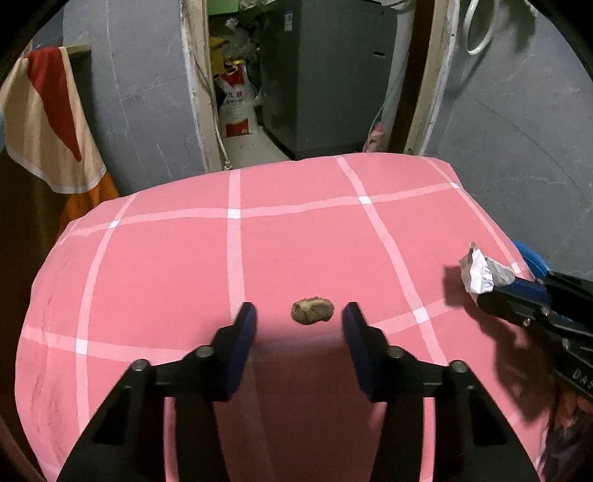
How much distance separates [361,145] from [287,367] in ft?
3.917

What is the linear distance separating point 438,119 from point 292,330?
2.901ft

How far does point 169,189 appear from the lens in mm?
177

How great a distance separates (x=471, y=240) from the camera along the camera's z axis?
5.73 inches

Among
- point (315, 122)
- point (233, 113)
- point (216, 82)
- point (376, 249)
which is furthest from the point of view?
point (233, 113)

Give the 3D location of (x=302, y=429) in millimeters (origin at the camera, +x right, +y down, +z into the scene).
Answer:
(2, 85, 83)

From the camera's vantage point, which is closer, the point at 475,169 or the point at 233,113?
the point at 475,169

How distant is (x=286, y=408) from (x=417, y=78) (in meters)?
0.914

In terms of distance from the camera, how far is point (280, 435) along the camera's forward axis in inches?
3.17

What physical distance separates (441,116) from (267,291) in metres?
0.883

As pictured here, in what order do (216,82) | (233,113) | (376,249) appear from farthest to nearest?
(233,113), (216,82), (376,249)

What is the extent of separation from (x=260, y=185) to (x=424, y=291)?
15.1cm

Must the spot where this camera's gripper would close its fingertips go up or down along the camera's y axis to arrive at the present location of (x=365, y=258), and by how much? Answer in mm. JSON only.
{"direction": "up", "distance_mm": 29}

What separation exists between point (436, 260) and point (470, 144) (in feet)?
2.560

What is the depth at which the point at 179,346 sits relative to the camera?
102mm

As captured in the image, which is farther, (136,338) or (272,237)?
(272,237)

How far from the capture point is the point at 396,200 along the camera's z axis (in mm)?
180

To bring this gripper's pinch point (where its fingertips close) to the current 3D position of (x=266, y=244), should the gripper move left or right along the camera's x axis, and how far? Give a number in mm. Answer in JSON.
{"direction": "left", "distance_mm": 21}

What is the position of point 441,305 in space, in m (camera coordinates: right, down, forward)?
(0.093, 0.036, 0.122)

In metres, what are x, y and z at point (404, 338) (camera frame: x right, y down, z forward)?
(0.060, 0.051, 0.112)

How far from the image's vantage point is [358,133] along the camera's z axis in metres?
1.010

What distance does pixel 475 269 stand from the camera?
0.099m

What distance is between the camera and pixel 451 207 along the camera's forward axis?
6.59 inches

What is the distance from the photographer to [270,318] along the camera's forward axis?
120mm

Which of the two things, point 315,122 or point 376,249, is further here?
point 315,122

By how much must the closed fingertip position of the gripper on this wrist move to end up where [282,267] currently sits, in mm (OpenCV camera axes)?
(-9, -24, 10)

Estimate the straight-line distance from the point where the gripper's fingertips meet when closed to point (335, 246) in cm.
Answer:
5.0
